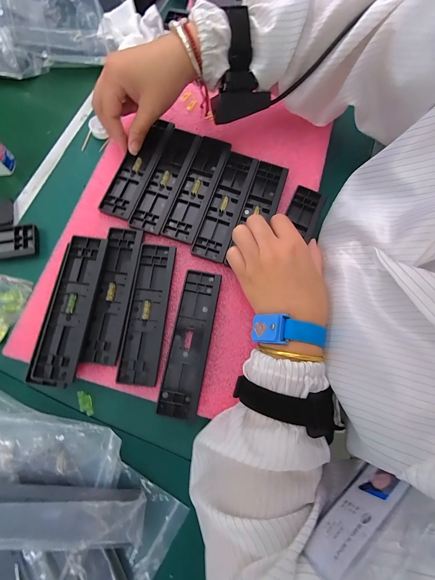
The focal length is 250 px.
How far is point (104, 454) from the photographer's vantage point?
0.253m

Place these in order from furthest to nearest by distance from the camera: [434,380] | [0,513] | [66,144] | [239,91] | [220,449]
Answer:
[66,144]
[239,91]
[0,513]
[220,449]
[434,380]

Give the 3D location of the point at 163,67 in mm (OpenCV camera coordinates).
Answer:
(-59, -243, 275)

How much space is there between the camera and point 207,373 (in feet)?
0.897

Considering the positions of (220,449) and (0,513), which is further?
(0,513)

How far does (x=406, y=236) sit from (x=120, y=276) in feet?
0.946

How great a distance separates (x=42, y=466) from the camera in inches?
9.81

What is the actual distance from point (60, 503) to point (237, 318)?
0.803ft

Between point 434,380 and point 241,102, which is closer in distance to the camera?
point 434,380

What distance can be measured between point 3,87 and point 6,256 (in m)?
0.323

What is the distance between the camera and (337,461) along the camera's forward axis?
253 mm

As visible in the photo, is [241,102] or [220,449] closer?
[220,449]

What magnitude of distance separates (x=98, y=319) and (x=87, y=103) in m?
0.341

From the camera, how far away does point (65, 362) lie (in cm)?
25.9

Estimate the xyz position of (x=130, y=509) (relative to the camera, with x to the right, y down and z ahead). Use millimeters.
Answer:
(-81, 205, 235)

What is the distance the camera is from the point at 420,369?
181 mm

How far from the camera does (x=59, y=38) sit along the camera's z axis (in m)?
0.397

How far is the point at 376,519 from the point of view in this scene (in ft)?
0.521

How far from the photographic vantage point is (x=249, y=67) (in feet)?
0.953

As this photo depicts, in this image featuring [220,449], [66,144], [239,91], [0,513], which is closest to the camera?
[220,449]

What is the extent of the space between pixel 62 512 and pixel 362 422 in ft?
0.903

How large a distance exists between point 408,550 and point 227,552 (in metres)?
0.121

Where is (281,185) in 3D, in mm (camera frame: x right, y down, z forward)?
(86, -140, 337)
